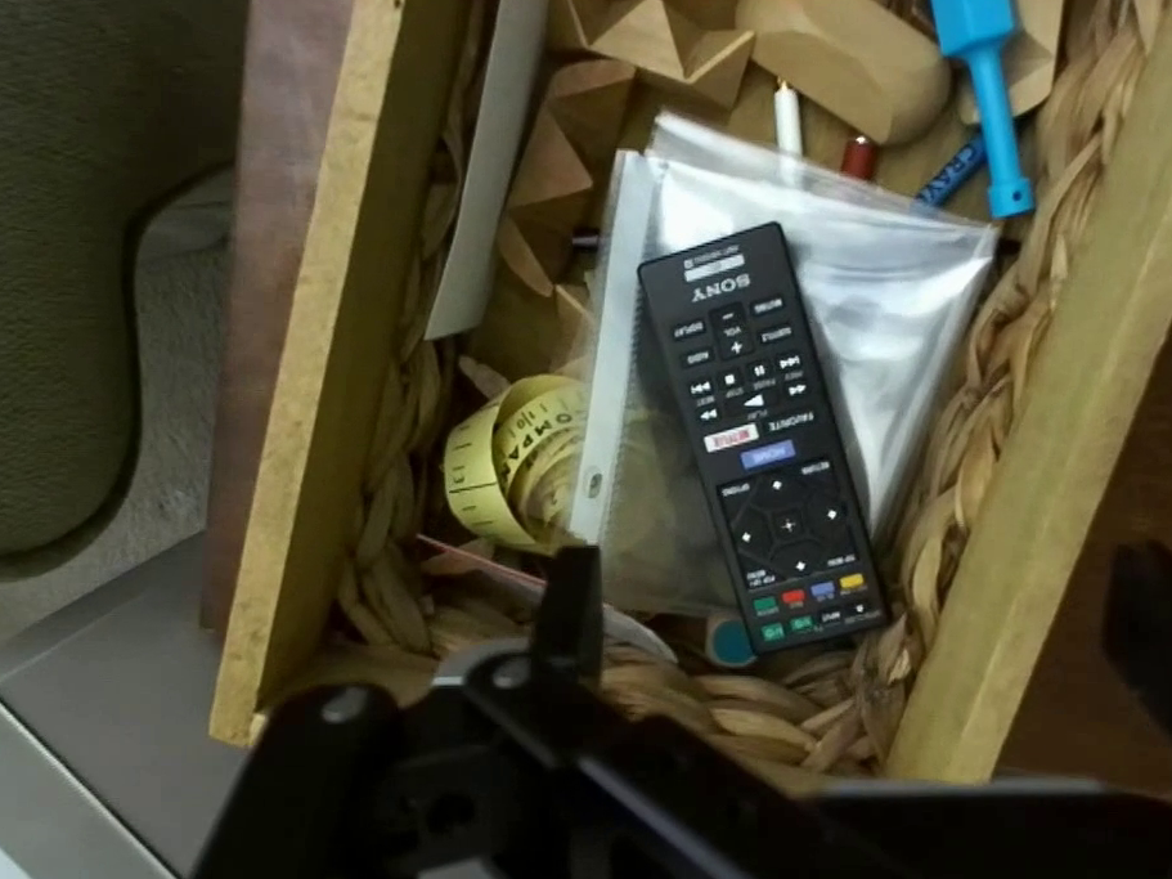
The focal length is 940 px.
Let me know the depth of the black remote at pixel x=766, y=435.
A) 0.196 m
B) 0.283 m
B

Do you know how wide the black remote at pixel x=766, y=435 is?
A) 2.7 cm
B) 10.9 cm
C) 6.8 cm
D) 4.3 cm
D

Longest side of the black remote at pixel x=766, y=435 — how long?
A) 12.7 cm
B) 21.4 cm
A

